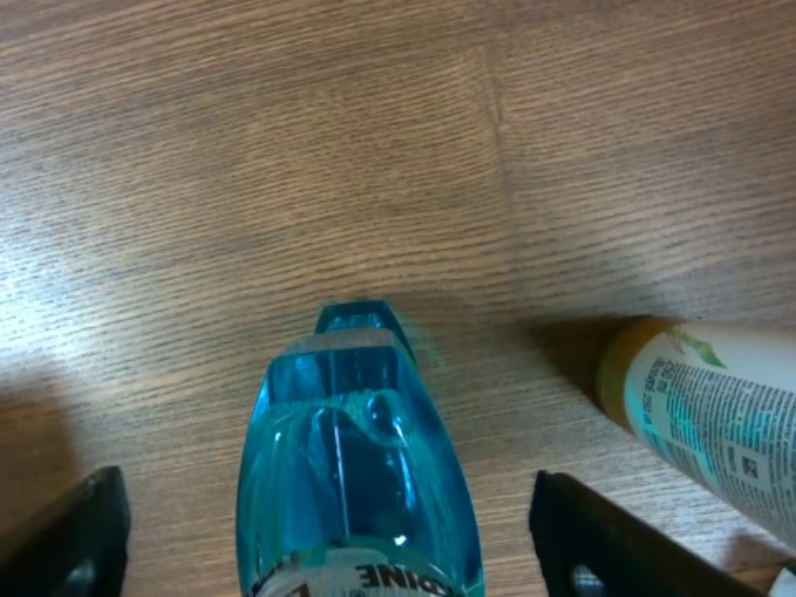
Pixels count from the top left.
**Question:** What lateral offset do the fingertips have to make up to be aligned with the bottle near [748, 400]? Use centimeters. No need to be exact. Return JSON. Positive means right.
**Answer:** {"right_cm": 10}

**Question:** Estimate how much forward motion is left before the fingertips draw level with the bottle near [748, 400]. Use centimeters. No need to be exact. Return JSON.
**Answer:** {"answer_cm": 3}

